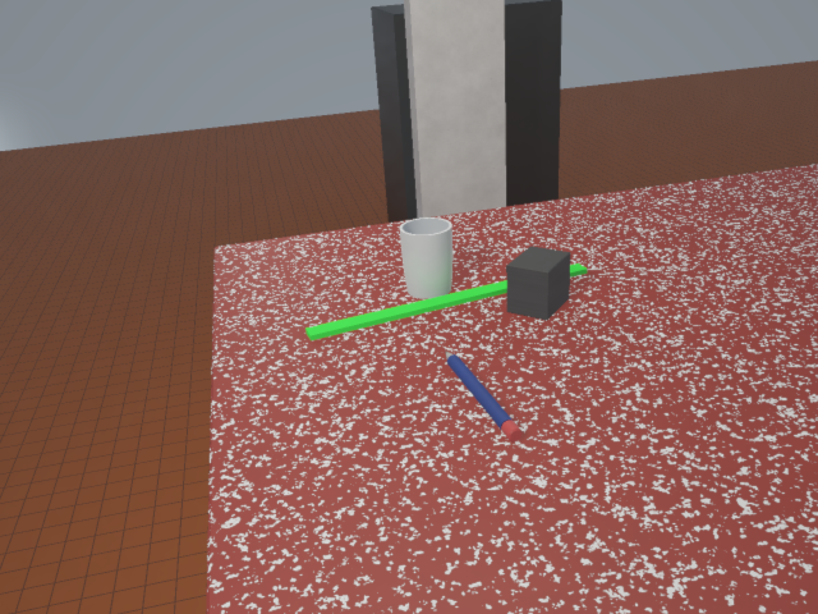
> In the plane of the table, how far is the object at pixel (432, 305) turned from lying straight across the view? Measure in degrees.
About 23 deg.
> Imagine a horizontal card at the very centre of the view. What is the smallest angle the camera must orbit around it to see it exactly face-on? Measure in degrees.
About 64 deg.
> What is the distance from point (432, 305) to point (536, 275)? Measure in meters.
About 0.10 m.
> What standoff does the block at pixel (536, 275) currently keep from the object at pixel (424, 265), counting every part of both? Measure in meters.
About 0.06 m.
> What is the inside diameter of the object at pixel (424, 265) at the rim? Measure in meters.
About 0.04 m.
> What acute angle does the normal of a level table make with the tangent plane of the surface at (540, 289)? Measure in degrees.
About 0 deg.
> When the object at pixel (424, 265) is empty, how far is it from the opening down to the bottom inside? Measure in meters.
About 0.06 m.
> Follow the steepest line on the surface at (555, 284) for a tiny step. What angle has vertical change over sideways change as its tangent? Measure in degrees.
About 90 deg.
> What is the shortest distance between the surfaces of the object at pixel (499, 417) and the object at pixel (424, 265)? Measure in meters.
About 0.11 m.
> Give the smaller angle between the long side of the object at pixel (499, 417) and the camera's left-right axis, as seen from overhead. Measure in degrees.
About 71 deg.
